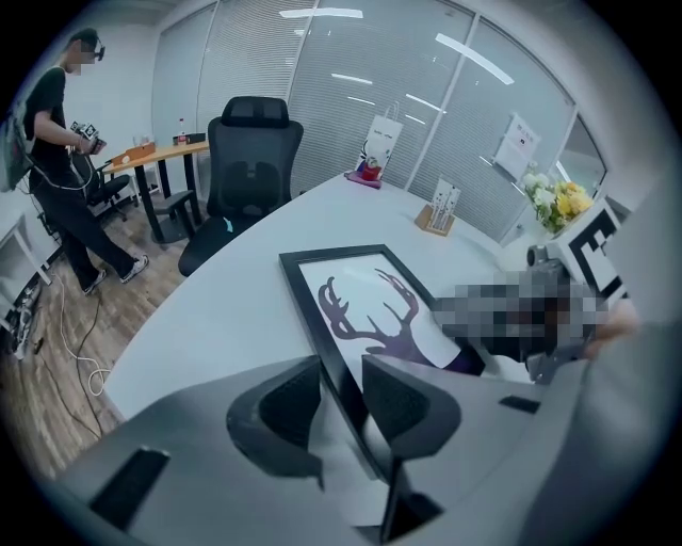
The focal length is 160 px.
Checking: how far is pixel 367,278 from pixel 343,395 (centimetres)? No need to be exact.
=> 12 centimetres
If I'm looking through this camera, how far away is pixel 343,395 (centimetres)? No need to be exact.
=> 9 centimetres
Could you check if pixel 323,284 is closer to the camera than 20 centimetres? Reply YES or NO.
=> YES
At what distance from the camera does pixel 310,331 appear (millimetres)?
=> 120 millimetres
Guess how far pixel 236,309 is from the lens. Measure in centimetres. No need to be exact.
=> 12 centimetres
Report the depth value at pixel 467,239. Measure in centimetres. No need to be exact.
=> 50 centimetres
